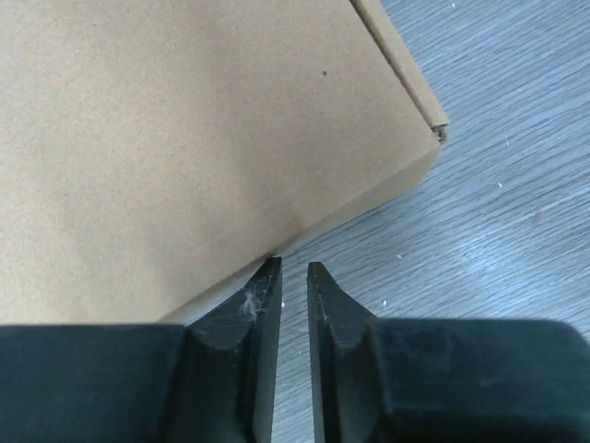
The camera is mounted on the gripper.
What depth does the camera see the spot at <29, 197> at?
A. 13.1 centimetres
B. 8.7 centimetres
A
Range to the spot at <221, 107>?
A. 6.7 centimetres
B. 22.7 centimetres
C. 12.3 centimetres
C
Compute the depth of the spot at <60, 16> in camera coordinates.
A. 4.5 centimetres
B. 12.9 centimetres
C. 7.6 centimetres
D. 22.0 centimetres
B
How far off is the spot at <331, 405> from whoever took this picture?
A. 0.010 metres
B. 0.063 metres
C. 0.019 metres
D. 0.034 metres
B
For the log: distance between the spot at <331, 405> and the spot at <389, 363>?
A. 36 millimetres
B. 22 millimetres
A
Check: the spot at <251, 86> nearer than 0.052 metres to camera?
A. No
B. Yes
A
